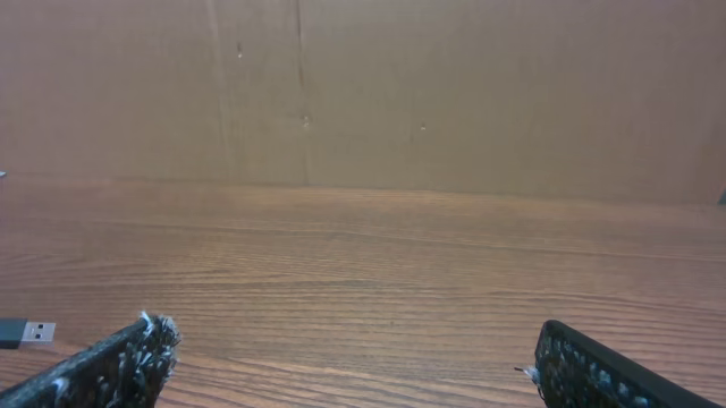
Operator: Which sits closer to the camera, point x=315, y=291 or the brown wall located at x=455, y=92, in this frame?
Robot: point x=315, y=291
Operator: Which sits closer to the camera, point x=35, y=129 or point x=186, y=236, in this frame?
Robot: point x=186, y=236
Operator: What's the distance to point x=370, y=53 from the camera position? Give it in mm. Just the number.
Robot: 552
Operator: Point x=287, y=104 — depth? Give it in mm. Just the number.
Robot: 601
Operator: From this vantage point, how far off is point x=346, y=110? Give it in mm. Just the number.
Robot: 593
